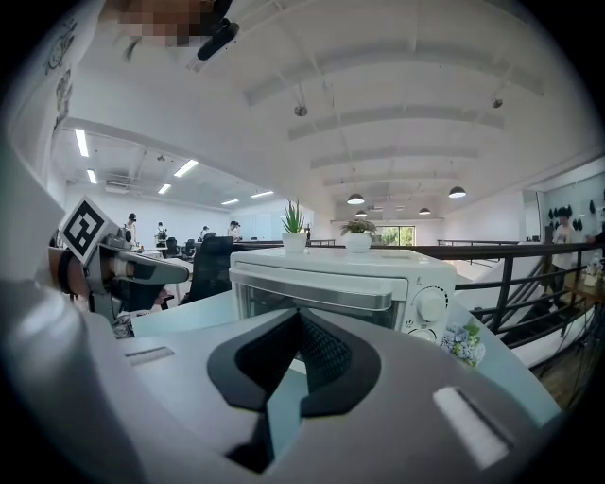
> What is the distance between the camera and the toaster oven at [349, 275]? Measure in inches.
roughly 7.9 in
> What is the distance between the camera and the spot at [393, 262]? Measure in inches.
roughly 7.3 in
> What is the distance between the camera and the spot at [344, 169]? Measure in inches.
roughly 168.1 in
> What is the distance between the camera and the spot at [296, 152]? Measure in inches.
roughly 143.5 in
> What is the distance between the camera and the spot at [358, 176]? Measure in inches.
roughly 176.2 in
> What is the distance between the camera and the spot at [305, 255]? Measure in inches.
roughly 10.9 in
